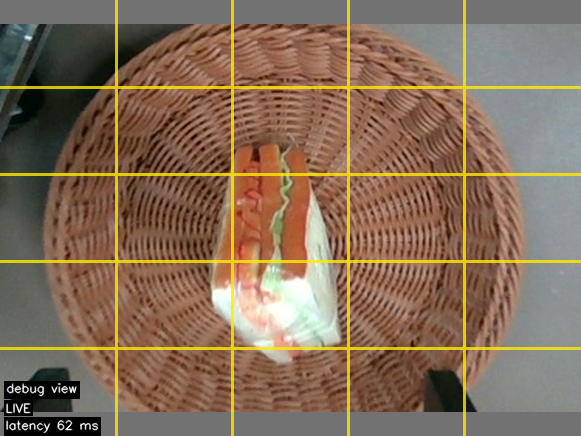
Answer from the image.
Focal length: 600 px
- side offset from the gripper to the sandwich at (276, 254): 3 mm right
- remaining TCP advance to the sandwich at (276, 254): 136 mm
